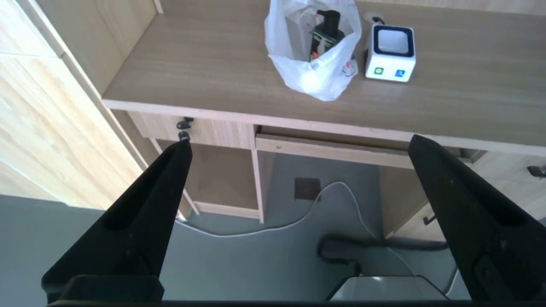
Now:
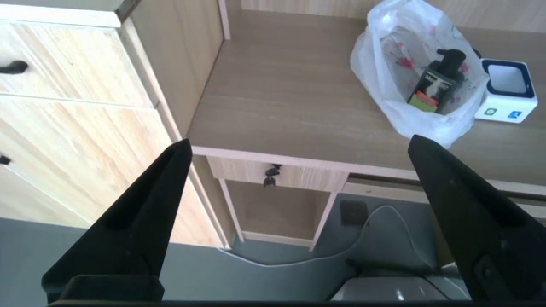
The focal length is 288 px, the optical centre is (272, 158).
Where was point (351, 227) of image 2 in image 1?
[302, 201]
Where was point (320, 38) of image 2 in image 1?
[246, 13]
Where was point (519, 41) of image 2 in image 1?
[429, 15]
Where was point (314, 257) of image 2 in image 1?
[265, 228]
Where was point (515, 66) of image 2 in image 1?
[403, 30]
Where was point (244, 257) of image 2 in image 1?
[199, 228]
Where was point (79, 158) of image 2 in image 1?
[14, 115]
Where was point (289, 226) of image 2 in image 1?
[239, 197]
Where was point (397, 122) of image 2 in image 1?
[282, 74]
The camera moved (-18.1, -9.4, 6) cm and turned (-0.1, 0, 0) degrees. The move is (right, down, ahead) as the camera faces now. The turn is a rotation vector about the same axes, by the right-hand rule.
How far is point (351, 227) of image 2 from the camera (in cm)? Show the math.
Same point in image 1: (302, 201)
Lens distortion: small
With the camera's turn undone = (302, 201) rotated by (0.1, 0, 0) degrees = (302, 200)
Parallax in x = 302 - 351 = -49 px
Pixels from centre = 302 - 272 = 30 px
Depth = (focal length · move right - pixels from centre · move ahead) / parallax = (288 · (-18.1) - 30 · 6) / (-49) = (-5212.8 - 180) / (-49) = -5392.8 / (-49) = 110.1 cm
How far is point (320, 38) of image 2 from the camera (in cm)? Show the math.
Same point in image 1: (246, 13)
Lens distortion: small
With the camera's turn undone = (246, 13) rotated by (0.1, 0, 0) degrees = (246, 12)
Parallax in x = 246 - 320 = -74 px
Pixels from centre = 246 - 272 = -26 px
Depth = (focal length · move right - pixels from centre · move ahead) / parallax = (288 · (-18.1) - (-26) · 6) / (-74) = (-5212.8 - (-156)) / (-74) = -5056.8 / (-74) = 68.3 cm
